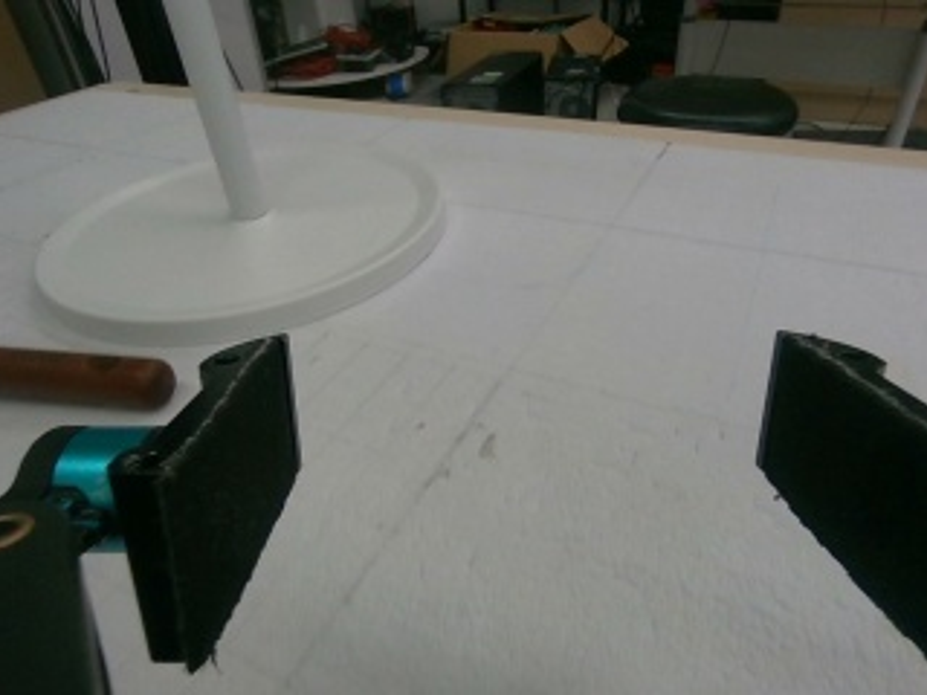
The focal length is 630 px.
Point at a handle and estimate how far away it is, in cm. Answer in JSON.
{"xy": [15, 372], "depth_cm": 22.9}
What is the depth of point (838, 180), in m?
0.352
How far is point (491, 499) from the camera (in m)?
0.187
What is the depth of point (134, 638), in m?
0.158
